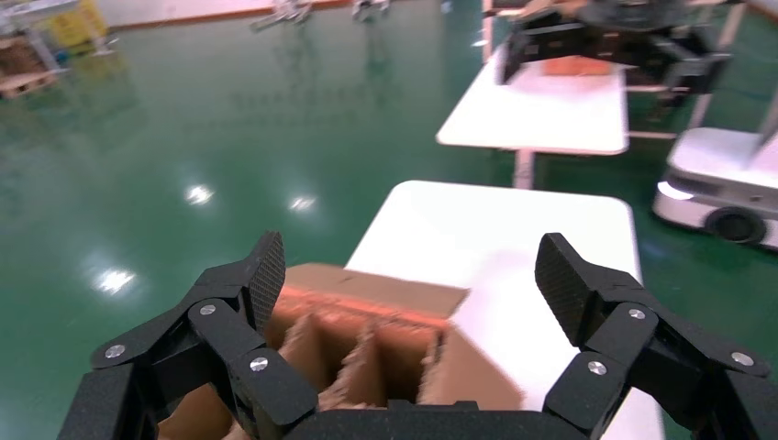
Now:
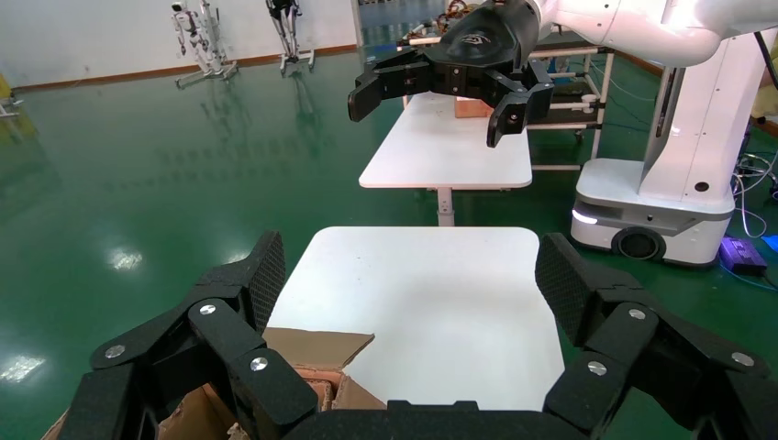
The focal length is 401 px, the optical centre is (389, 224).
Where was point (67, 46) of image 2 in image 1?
out of view
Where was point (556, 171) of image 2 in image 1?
[647, 139]
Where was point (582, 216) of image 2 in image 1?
[672, 191]
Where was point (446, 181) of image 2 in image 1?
[530, 142]
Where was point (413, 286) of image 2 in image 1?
[491, 247]
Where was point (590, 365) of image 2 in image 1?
on the gripper
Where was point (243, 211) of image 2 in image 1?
[314, 158]
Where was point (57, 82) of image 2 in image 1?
[144, 22]
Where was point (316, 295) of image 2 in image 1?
[396, 247]
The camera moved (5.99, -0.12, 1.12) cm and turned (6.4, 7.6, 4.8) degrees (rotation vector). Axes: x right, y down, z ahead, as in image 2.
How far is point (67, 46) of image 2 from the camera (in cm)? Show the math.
In image 1: out of view, so can't triangulate
Depth by eye ~ 416.7 cm
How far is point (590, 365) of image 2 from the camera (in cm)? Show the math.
In image 1: it moves with the camera, so can't triangulate
Depth by eye ~ 8.5 cm
